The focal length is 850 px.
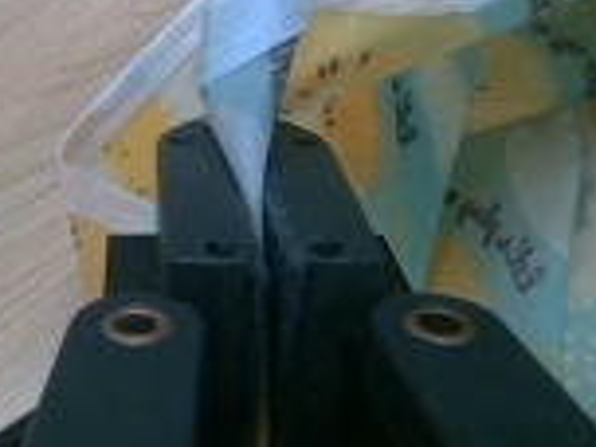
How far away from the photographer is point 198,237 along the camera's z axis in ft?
0.279

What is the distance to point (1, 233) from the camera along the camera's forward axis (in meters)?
0.173

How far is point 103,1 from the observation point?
0.646 feet

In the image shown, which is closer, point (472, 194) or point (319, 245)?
point (319, 245)

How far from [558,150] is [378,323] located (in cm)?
11.6

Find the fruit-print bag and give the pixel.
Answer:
[496, 45]

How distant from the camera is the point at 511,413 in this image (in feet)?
0.219

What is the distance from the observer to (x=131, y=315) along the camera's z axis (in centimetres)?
7.4

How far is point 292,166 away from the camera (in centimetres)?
9.8

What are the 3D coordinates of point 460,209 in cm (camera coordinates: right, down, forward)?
(3.1, -0.3, 17.5)

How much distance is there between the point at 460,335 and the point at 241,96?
0.142 feet

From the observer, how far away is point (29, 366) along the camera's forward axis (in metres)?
0.163

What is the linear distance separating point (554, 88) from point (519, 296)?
0.045 meters

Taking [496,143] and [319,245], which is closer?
[319,245]

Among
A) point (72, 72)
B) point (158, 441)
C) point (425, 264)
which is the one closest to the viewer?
point (158, 441)

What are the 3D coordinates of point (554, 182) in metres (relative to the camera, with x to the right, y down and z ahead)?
(0.049, -0.009, 0.177)

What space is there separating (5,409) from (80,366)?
103 millimetres

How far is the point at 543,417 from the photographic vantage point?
0.067 metres
